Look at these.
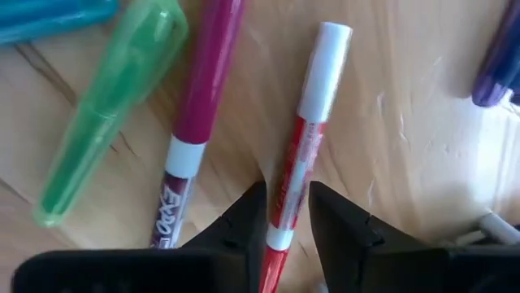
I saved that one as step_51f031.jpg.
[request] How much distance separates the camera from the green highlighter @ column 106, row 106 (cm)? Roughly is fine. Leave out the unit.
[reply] 8
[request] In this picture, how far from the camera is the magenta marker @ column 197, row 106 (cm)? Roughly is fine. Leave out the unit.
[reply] 8
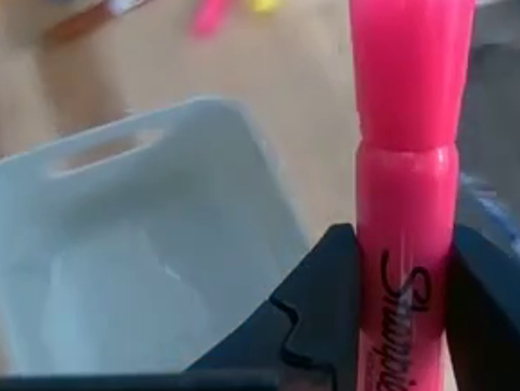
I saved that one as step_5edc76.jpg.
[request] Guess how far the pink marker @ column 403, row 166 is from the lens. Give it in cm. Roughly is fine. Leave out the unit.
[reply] 9
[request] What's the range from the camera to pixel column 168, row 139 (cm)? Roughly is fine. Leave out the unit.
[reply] 31
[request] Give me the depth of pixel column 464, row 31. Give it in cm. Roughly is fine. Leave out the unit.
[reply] 8
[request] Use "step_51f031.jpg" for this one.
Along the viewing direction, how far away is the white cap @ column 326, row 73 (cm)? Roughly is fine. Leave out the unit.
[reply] 9
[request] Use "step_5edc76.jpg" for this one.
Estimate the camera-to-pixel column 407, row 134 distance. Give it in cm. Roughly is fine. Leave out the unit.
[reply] 9
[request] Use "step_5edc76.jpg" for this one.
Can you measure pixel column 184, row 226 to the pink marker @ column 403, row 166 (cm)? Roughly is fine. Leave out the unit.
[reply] 27
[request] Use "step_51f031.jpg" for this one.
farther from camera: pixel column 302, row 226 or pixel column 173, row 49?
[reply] pixel column 302, row 226
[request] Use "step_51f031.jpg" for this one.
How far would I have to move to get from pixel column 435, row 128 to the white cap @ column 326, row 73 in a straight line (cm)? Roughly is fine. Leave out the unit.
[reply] 6
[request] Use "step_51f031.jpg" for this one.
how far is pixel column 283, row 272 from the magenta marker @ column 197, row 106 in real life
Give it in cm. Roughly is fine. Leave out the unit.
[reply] 11
